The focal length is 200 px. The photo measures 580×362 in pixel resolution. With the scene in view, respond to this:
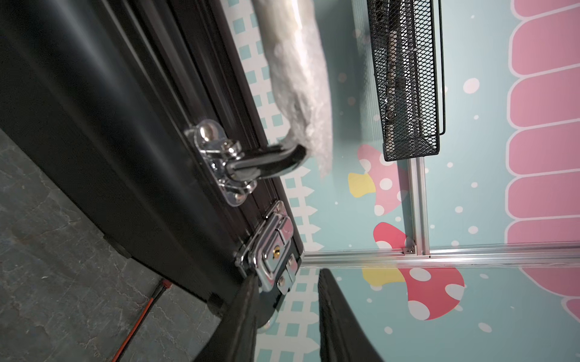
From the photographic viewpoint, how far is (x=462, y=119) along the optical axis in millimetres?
485

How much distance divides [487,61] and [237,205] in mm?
633

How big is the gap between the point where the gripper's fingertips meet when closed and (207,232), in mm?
47

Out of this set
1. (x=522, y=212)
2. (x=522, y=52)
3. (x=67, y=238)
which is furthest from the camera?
(x=522, y=212)

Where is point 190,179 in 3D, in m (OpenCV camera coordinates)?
(-0.043, 0.002, 0.091)

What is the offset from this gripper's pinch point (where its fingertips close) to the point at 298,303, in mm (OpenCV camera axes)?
(35, 271, 449)

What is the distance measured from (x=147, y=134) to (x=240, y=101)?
4.8cm

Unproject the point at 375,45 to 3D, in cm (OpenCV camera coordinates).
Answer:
(15.3, -20.5, 34.1)

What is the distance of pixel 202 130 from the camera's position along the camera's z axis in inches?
3.55

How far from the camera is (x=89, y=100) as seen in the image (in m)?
0.069

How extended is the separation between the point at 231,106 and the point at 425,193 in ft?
1.841

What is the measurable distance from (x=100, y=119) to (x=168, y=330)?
1.026ft

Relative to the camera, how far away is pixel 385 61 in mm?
347

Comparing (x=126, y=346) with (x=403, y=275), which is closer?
(x=126, y=346)

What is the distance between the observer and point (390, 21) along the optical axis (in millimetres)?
327

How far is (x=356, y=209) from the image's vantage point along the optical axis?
60.7 centimetres

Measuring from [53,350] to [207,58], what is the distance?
0.875ft

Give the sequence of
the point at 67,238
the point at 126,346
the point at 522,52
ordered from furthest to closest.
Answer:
the point at 522,52
the point at 126,346
the point at 67,238

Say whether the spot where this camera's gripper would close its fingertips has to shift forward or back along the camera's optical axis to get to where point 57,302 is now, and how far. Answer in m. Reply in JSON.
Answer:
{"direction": "forward", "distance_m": 0.086}

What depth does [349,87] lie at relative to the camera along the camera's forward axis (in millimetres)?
522

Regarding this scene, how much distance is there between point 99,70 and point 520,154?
737 millimetres

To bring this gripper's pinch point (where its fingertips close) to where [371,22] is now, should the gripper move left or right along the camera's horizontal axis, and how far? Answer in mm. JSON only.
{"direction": "right", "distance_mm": 141}

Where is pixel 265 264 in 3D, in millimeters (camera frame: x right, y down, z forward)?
(-12, 49, 119)

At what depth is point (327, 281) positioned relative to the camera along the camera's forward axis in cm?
7.4

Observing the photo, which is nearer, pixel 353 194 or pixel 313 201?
pixel 353 194

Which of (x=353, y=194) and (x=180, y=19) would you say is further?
(x=353, y=194)

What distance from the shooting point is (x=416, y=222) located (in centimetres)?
54.0
